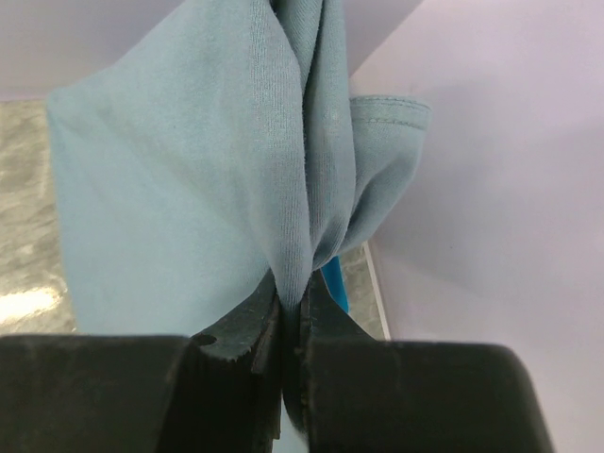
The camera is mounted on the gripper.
> I need to know which is nearer the camera, the spot at pixel (487, 190) or the spot at pixel (584, 162). Answer in JSON.
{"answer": "spot at pixel (584, 162)"}
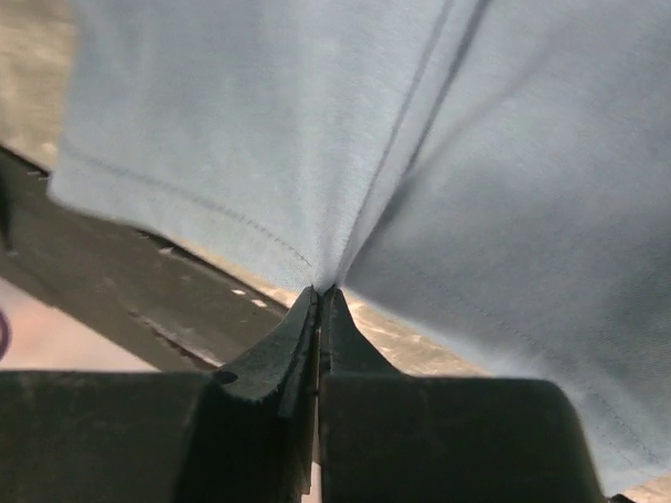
> I need to know which is nearer the camera, the spot at pixel (529, 137) or the spot at pixel (32, 126). Answer in JSON.
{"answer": "spot at pixel (529, 137)"}
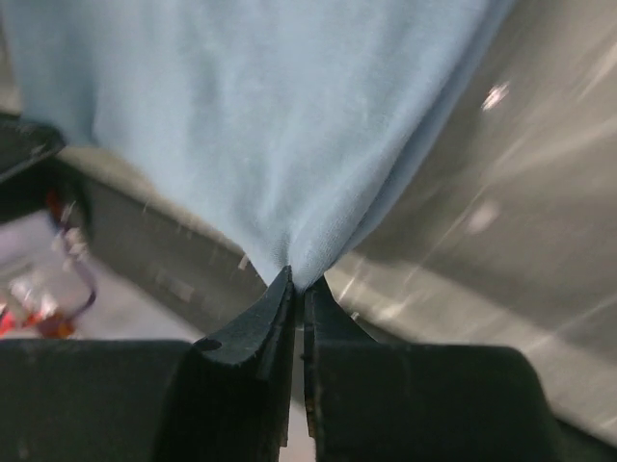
> I need to know which is nearer the camera, the spot at pixel (434, 287) or the spot at pixel (30, 107). Answer in JSON.
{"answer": "spot at pixel (434, 287)"}
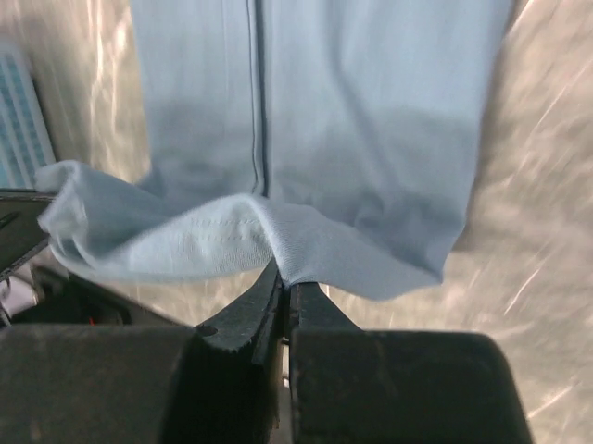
> I need to know which is nearer the camera, the spot at pixel (27, 410) or the spot at pixel (414, 247). Answer in JSON.
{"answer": "spot at pixel (27, 410)"}
